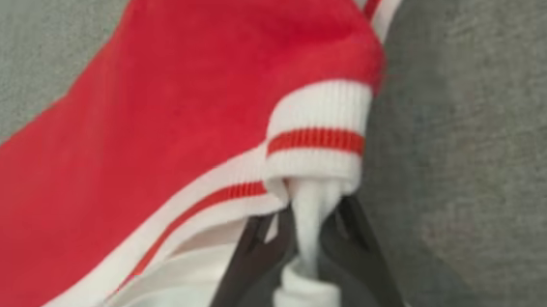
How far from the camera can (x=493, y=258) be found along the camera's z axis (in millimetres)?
82

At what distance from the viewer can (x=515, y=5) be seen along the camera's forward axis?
0.085 m

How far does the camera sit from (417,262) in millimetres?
89

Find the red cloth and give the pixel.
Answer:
[154,116]

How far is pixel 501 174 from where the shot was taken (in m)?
0.083

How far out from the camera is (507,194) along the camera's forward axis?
82 mm

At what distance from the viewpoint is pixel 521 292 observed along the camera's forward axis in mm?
80

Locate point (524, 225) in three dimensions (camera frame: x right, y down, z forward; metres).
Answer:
(0.043, 0.012, 0.080)

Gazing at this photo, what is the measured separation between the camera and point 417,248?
0.294ft

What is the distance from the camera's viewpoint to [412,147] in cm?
9.2

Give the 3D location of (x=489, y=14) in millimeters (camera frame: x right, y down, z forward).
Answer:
(41, -26, 87)

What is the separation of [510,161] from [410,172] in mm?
18
